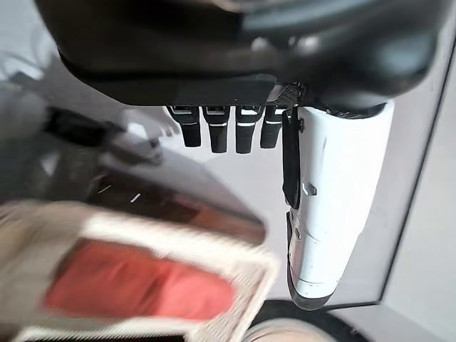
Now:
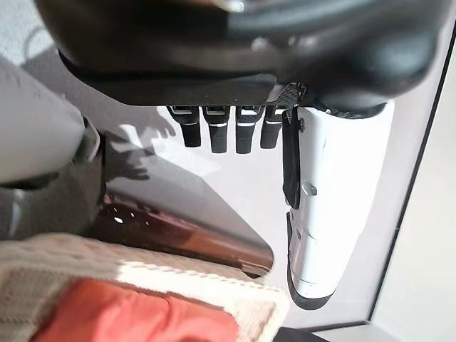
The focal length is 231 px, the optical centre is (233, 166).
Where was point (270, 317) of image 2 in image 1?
[263, 277]
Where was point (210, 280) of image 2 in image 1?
[200, 238]
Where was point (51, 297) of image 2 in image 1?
[66, 252]
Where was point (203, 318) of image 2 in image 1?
[200, 277]
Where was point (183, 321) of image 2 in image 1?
[181, 277]
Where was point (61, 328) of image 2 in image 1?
[74, 272]
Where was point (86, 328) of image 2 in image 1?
[95, 273]
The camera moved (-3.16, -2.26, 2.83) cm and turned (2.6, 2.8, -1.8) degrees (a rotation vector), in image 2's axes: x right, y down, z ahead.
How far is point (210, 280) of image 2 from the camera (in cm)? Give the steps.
Same point in image 1: (200, 238)
Lens distortion: small
Without the rotation = (200, 238) rotated by (-2.6, -2.8, 1.8) degrees = (185, 249)
Parallax in y = 249 - 280 = -31 px
Pixels from centre = 249 - 166 = 83 px
Depth = (focal length * move down - pixels from centre * move ahead) / parallax = (231 * (-2.26) - 83 * 2.83) / (-31) = (-522.06 - 234.89) / (-31) = -756.95 / (-31) = 24.4 cm
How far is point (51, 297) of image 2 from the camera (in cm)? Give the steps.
Same point in image 1: (66, 252)
Lens distortion: small
Without the rotation = (66, 252) rotated by (-2.6, -2.8, 1.8) degrees = (42, 262)
Parallax in y = 262 - 297 = -35 px
Pixels from centre = 262 - 166 = 96 px
Depth = (focal length * move down - pixels from centre * move ahead) / parallax = (231 * (-2.26) - 96 * 2.83) / (-35) = (-522.06 - 271.68) / (-35) = -793.74 / (-35) = 22.7 cm
